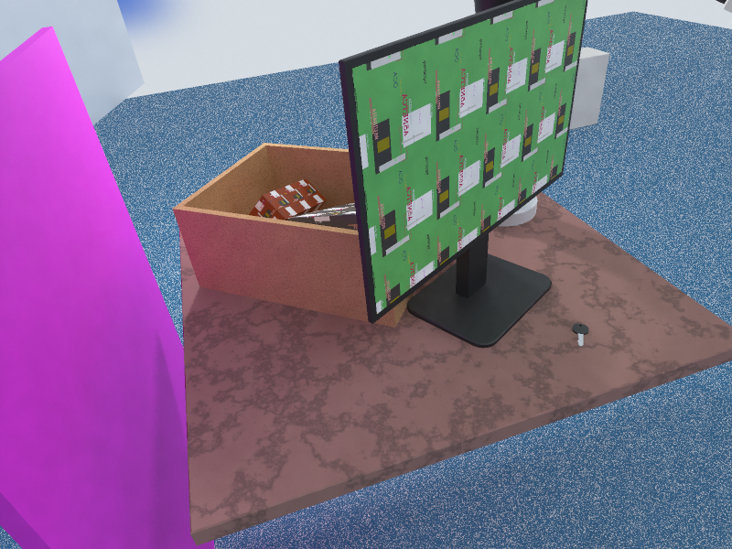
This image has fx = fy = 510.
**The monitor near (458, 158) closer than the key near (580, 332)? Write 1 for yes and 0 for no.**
1

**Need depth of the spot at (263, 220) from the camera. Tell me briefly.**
The depth is 0.826 meters.

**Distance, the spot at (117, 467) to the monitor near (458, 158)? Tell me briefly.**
Roughly 0.659 meters.

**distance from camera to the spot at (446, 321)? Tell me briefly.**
0.829 meters from the camera.

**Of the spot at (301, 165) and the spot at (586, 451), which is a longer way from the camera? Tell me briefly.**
Farther: the spot at (586, 451)

